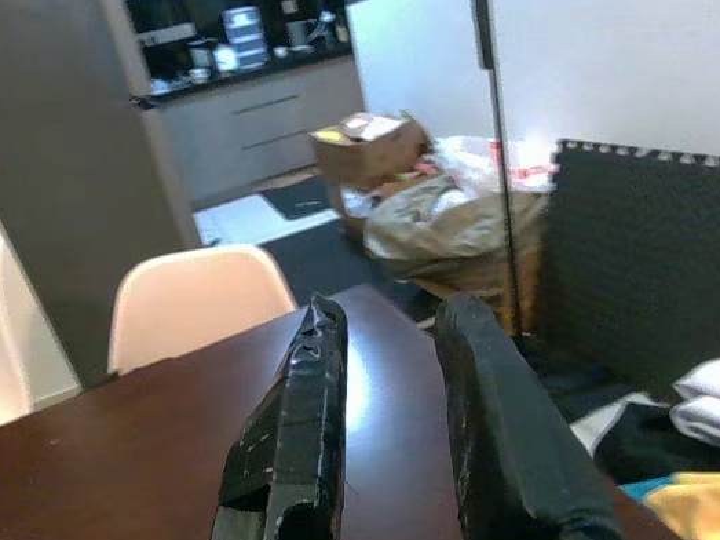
1. Which has the larger depth value, the spot at x=496, y=401 or the spot at x=482, y=40? Use a full sentence.
Of the pair the spot at x=496, y=401 and the spot at x=482, y=40, the one farther out is the spot at x=482, y=40.
2. Report the depth value at the spot at x=508, y=437. I need it in cm. A rough figure will do. Use a full sentence.
Seen from the camera, the spot at x=508, y=437 lies at a depth of 7cm.
3. For this image, determine the depth of the spot at x=467, y=371. I need it in cm. A rough figure will do. Use a full sentence.
Measured from the camera, the spot at x=467, y=371 is 8cm away.
4. Is the gap between the camera and the spot at x=293, y=402 smaller than 9cm? (yes/no)
yes
5. Find the depth of the spot at x=581, y=449. I need it in cm. A rough figure will do. Use a full sentence.
The z-distance from the camera to the spot at x=581, y=449 is 7cm.
6. In this picture, how far from the camera is the spot at x=304, y=426? I need it in cm. A rough figure will do. Use a full sentence.
Relative to the camera, the spot at x=304, y=426 sits at a depth of 7cm.
